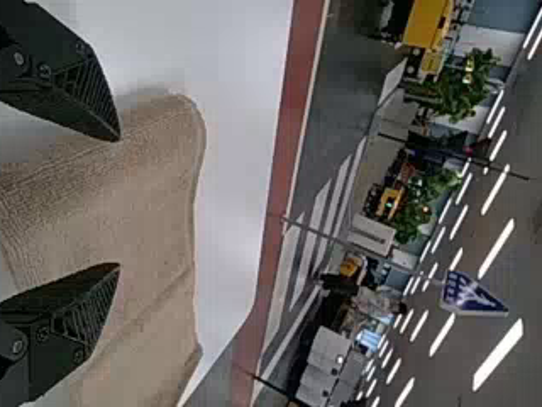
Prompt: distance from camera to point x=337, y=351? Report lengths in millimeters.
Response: Approximately 8295 mm

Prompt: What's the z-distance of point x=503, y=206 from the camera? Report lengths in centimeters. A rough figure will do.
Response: Approximately 715 cm

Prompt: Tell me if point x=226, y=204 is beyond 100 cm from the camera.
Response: No

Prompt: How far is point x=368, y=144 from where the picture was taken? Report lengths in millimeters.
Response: Approximately 6828 mm

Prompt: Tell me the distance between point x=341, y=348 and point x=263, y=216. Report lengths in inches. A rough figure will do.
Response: Approximately 334 in

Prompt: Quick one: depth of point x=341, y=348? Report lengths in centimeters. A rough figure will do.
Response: Approximately 831 cm

